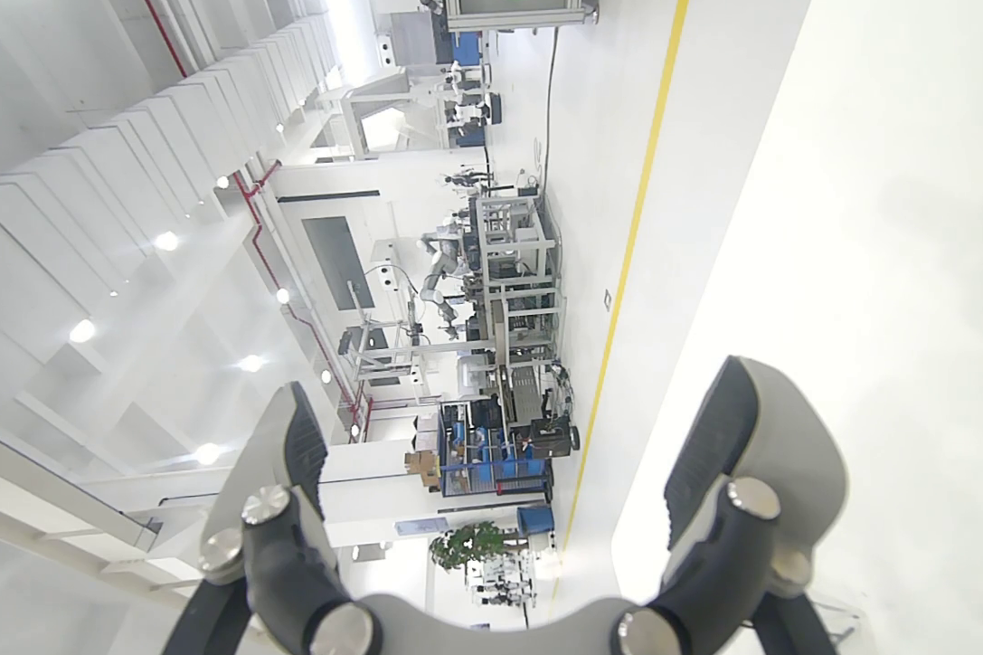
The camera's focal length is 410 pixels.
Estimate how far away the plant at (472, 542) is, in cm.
618.8
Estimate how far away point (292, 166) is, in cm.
584.2
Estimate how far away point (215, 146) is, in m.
3.70
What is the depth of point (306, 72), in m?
5.00
